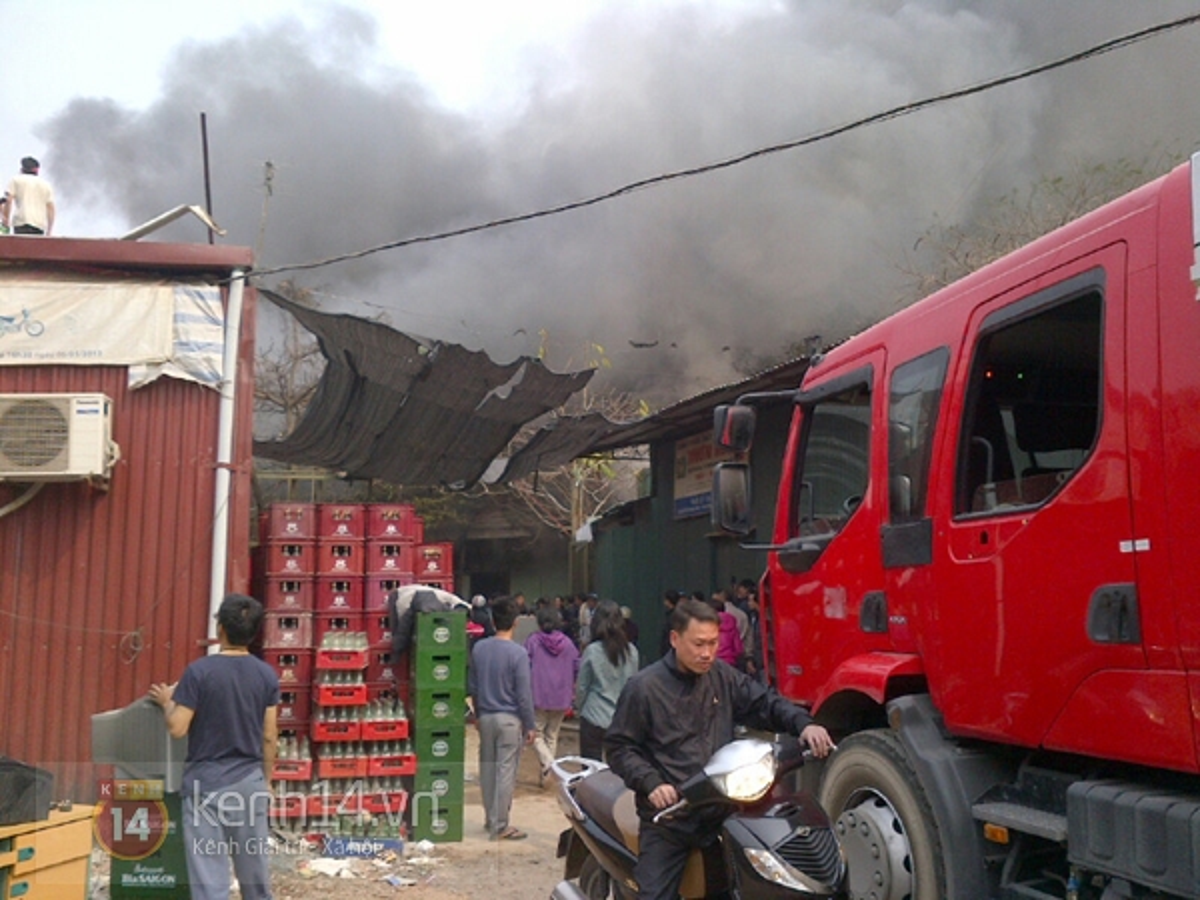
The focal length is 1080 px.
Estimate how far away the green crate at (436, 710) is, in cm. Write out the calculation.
Edges: (414, 709), (466, 709)
Physical size: about 35.6 cm
Apparent size = 466 - 414 = 52 px
Distance from the camera = focal length * physical size / apparent size = 1080 * 35.6 / 52 = 739.4 cm
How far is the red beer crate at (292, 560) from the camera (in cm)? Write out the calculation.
Edges: (264, 558), (315, 557)
Physical size: about 34.9 cm
Apparent size = sqrt((315 - 264)^2 + (558 - 557)^2) = 51 px
Distance from the camera = focal length * physical size / apparent size = 1080 * 34.9 / 51 = 739.1 cm
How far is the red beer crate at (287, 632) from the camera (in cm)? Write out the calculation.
Edges: (263, 630), (313, 630)
Physical size: about 33.8 cm
Apparent size = 313 - 263 = 50 px
Distance from the camera = focal length * physical size / apparent size = 1080 * 33.8 / 50 = 730.1 cm
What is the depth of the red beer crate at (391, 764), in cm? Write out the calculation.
Edges: (366, 765), (416, 764)
Physical size: about 33.0 cm
Apparent size = sqrt((416 - 366)^2 + (765 - 764)^2) = 50 px
Distance from the camera = focal length * physical size / apparent size = 1080 * 33.0 / 50 = 712.8 cm
